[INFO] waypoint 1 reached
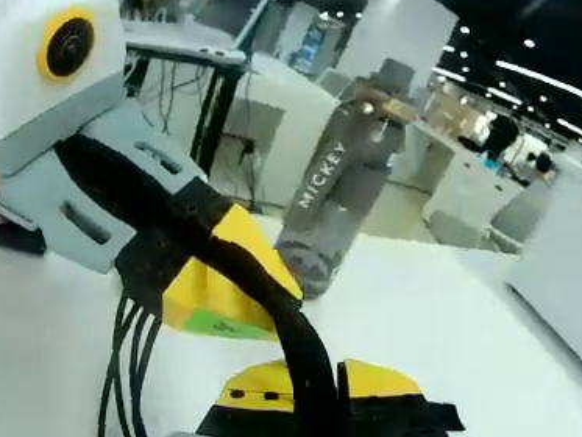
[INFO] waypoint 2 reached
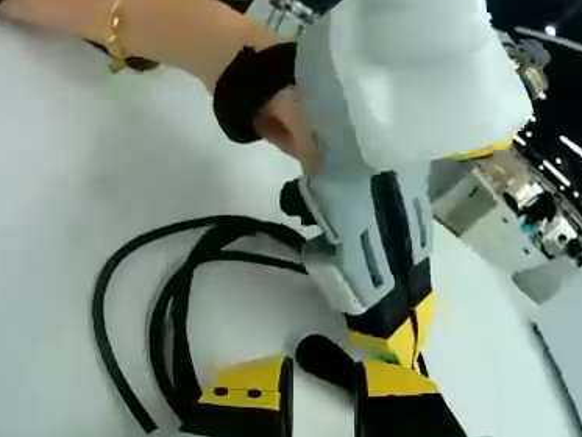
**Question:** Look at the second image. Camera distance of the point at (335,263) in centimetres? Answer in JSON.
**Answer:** {"result_cm": 12.9}

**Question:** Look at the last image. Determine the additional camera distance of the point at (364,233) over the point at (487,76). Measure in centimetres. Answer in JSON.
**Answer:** {"result_cm": 5.8}

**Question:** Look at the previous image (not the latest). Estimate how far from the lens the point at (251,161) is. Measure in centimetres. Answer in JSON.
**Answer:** {"result_cm": 206.8}

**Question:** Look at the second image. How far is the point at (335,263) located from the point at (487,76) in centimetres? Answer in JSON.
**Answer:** {"result_cm": 8.8}

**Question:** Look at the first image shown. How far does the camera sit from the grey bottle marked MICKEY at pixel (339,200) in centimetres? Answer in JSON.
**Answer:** {"result_cm": 28.0}

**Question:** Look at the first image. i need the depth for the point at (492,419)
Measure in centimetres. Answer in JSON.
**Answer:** {"result_cm": 24.8}

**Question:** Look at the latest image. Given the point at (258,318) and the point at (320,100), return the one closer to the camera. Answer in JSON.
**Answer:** {"result": "point at (320,100)"}

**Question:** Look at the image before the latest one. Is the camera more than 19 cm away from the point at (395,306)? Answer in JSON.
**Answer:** {"result": true}

